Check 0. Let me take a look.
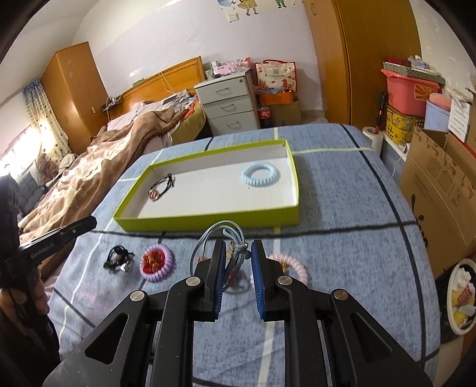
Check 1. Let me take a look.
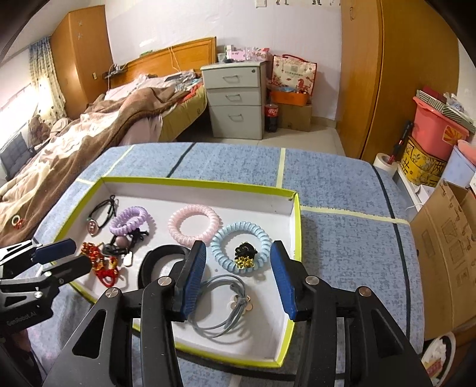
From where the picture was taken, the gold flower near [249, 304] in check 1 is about 12.6cm away.
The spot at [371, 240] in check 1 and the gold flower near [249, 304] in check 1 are 13.9cm apart.
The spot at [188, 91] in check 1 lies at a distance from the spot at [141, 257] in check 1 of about 124.1cm.
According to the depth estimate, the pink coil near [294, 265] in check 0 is 15.8cm from the camera.
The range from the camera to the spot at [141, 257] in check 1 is 16.2cm.
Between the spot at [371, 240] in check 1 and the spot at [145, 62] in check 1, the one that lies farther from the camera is the spot at [145, 62] in check 1.
